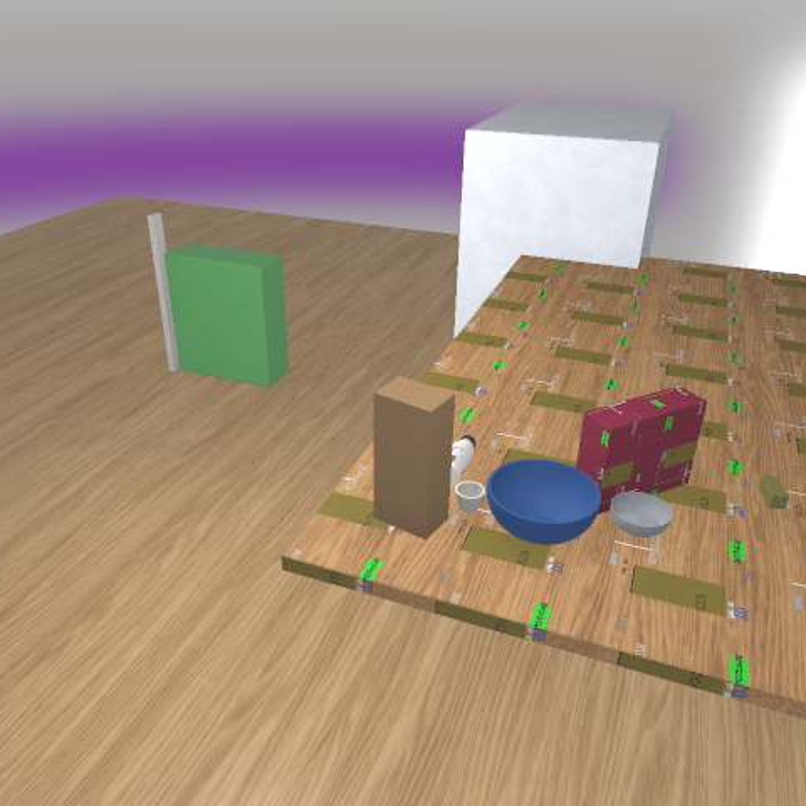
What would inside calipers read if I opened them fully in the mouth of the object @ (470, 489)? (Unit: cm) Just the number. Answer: 4.0
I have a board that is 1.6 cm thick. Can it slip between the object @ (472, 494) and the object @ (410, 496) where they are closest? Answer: yes
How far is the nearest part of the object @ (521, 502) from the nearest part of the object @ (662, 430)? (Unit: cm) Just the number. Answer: 2.0
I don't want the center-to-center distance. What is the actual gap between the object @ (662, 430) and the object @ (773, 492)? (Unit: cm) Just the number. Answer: 11.5
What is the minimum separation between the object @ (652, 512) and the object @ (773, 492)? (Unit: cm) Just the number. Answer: 19.0
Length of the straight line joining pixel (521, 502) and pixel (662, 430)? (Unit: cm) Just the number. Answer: 25.0
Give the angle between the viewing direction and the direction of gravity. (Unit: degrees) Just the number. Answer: 62
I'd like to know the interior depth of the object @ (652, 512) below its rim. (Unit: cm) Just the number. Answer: 2.9
